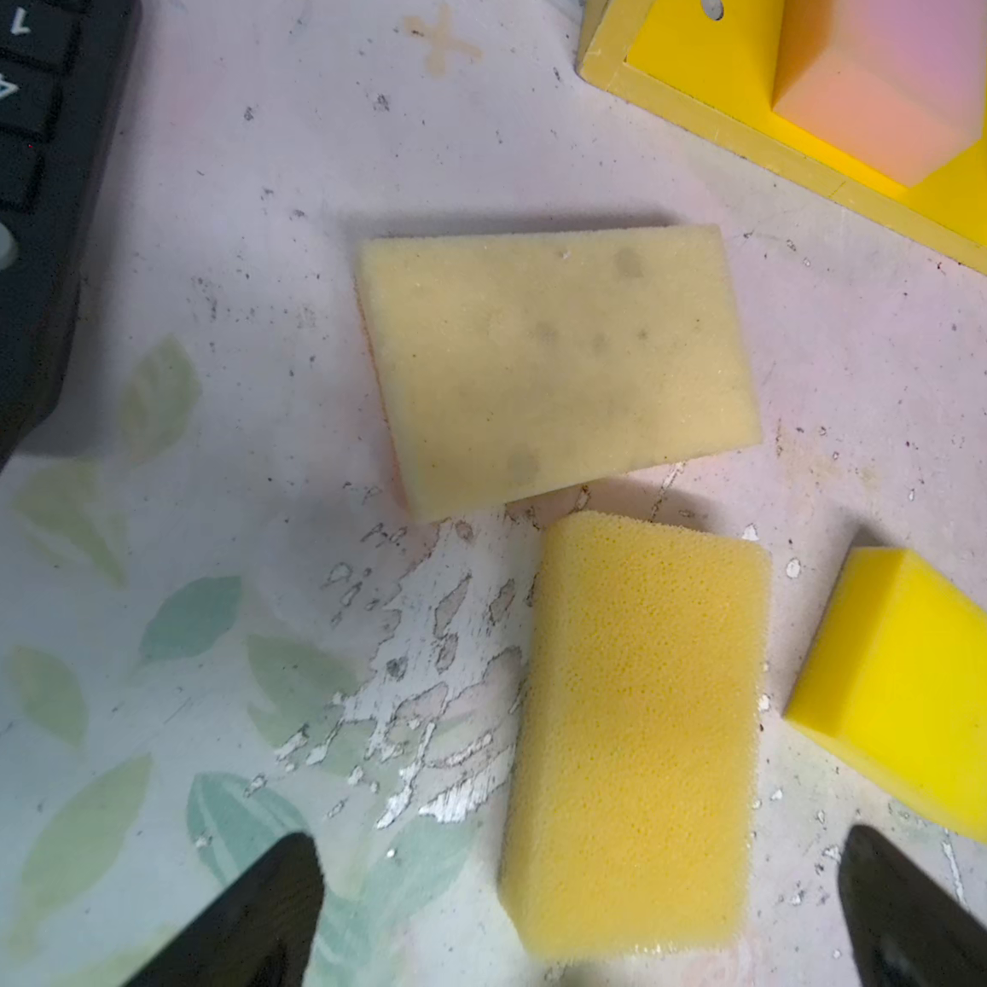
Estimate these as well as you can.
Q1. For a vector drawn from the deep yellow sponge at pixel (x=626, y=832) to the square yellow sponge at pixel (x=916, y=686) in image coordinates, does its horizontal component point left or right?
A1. Right.

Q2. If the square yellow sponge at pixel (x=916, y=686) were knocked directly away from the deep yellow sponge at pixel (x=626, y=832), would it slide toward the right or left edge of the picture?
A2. Right.

